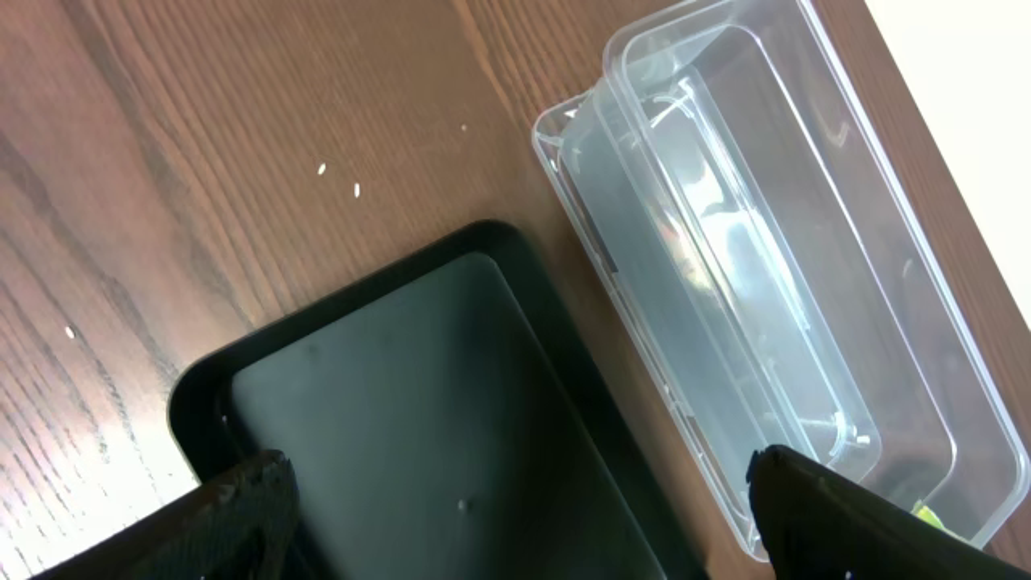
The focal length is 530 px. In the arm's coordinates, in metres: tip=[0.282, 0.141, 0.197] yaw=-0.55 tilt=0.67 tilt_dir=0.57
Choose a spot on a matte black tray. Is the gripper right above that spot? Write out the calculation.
Matte black tray: pixel (424, 392)
Where the gripper would land: (394, 399)
Offset right in the image: about 0.017 m
Offset up in the image: about 0.003 m
Image right, in the arm's axes = (cos(yaw), sin(yaw)) = (cos(-0.55), sin(-0.55)) = (0.853, -0.523)
Image up, in the arm's axes = (-sin(yaw), cos(yaw)) = (0.523, 0.853)
Move = offset right * image right + offset up * image up = 0.017 * (0.853, -0.523) + 0.003 * (0.523, 0.853) = (0.016, -0.006) m
Goal = tip + move = (0.282, 0.141) + (0.016, -0.006) = (0.298, 0.135) m
Length of the move = sqrt(0.016^2 + (-0.006)^2) = 0.017 m
Lined up (within 0.02 m)? 0.017 < 0.02, so yes
